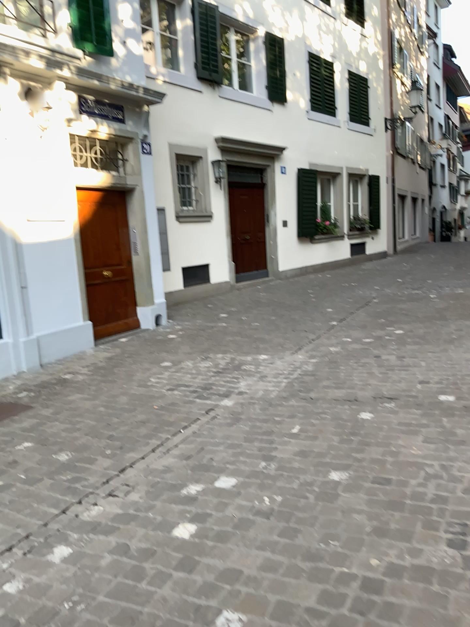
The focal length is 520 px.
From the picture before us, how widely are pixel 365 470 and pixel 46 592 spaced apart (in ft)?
5.04

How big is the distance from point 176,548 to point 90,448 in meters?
1.28

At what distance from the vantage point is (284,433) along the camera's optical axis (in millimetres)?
3207

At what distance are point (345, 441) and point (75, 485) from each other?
4.94ft

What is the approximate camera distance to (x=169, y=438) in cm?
331

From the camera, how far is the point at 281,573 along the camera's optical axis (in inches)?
75.7

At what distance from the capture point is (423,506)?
2242 millimetres

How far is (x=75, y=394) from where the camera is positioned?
4273 millimetres

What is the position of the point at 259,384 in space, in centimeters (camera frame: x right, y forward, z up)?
(21, 425, -63)

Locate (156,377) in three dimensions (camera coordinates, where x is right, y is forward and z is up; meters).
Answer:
(-0.68, 4.61, -0.62)

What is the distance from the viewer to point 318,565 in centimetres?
194

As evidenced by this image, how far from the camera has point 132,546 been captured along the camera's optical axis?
7.15 ft

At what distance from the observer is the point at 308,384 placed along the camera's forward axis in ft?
13.6

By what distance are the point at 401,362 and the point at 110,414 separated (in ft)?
8.04

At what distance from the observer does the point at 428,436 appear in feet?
9.66

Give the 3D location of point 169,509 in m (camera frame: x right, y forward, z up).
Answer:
(-0.31, 2.45, -0.95)

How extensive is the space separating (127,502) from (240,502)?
560mm
